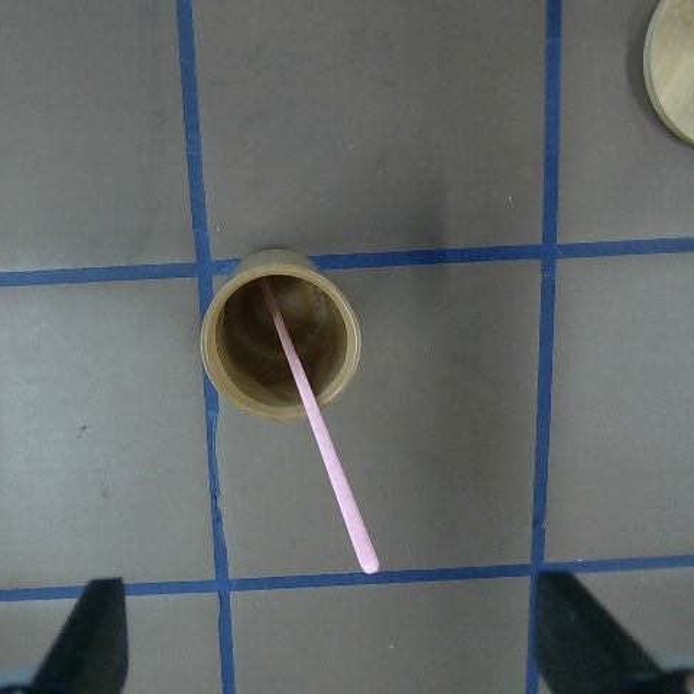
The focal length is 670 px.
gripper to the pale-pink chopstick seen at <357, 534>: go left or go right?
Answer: Right.
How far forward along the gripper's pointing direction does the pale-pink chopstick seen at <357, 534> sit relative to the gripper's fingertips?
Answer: 0.104m.
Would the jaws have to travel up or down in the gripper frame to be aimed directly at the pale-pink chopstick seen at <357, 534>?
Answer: Down.
